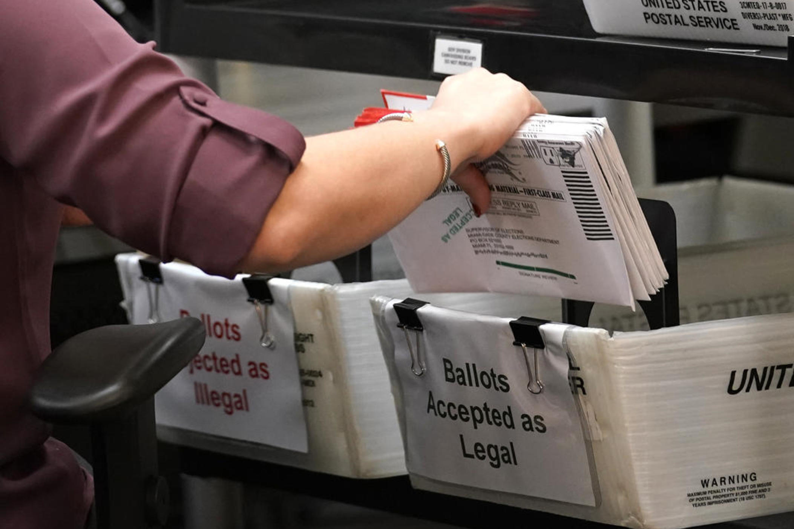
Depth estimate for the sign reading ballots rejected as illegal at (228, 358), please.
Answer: 172.6 cm.
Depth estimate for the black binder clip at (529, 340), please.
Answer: 145.8 cm.
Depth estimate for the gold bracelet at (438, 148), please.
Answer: 132.8 cm.
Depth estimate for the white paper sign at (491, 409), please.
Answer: 151.1 cm.
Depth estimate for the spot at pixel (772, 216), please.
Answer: 189.2 cm.
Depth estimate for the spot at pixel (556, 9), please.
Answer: 165.5 cm.
